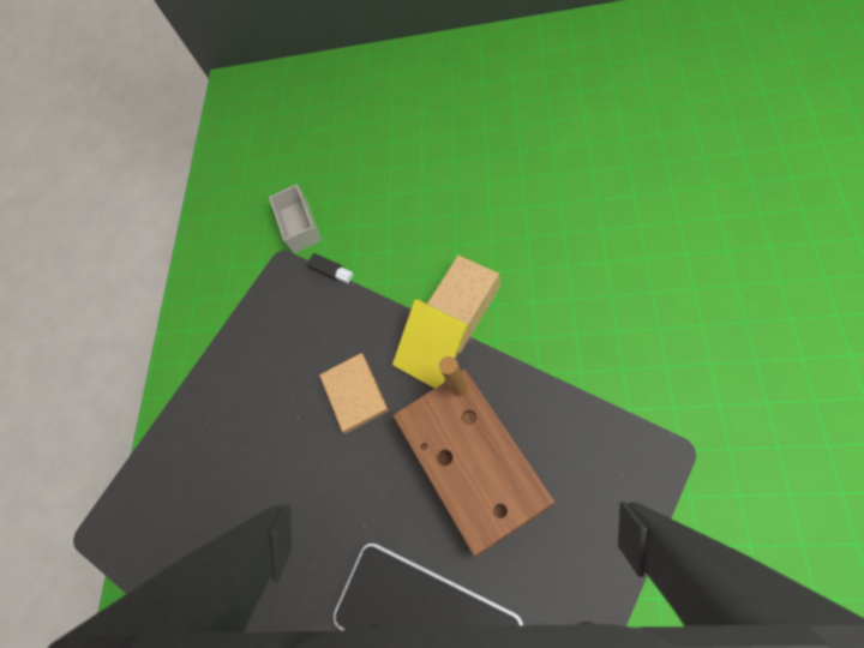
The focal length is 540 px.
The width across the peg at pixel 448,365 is 1.5 centimeters.
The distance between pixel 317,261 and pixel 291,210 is 9.1 centimeters.
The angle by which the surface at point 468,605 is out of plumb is 90°.
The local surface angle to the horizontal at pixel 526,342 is 0°.
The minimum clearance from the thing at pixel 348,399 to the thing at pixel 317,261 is 8.7 centimeters.
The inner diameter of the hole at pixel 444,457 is 1.4 centimeters.
